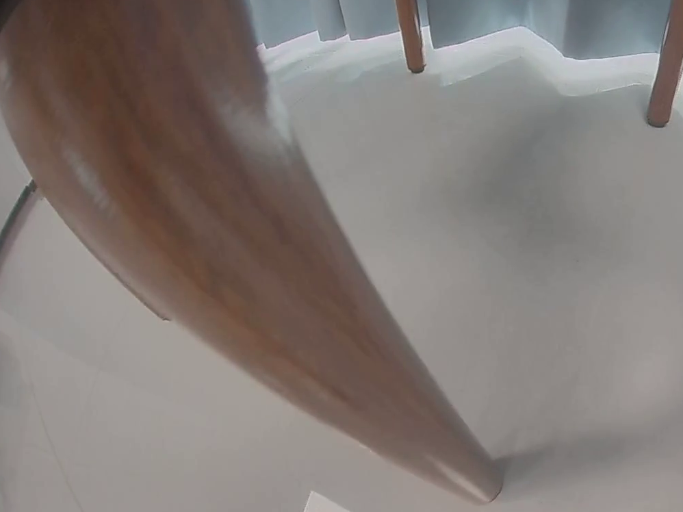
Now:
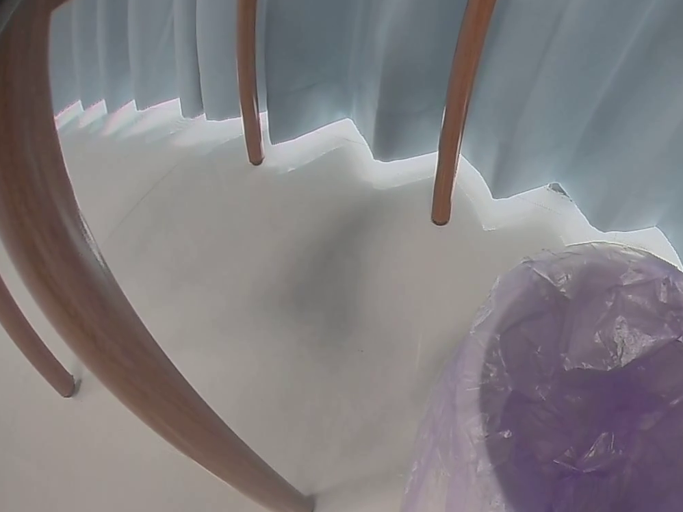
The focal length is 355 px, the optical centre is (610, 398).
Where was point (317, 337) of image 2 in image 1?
[513, 243]
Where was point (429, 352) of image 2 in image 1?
[671, 271]
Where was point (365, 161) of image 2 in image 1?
[552, 65]
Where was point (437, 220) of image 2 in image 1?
[654, 120]
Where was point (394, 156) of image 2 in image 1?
[591, 52]
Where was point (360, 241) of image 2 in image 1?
[561, 140]
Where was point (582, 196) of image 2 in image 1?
out of view
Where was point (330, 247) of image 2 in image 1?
[524, 145]
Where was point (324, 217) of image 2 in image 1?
[511, 116]
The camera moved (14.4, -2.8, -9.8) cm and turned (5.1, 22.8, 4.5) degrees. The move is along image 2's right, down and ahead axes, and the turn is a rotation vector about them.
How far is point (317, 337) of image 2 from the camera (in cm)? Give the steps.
Same point in image 1: (513, 243)
Lens distortion: too large to triangulate
Depth ~ 33.8 cm
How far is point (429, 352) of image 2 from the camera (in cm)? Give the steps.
Same point in image 1: (671, 271)
Lens distortion: too large to triangulate
Depth ~ 39.9 cm
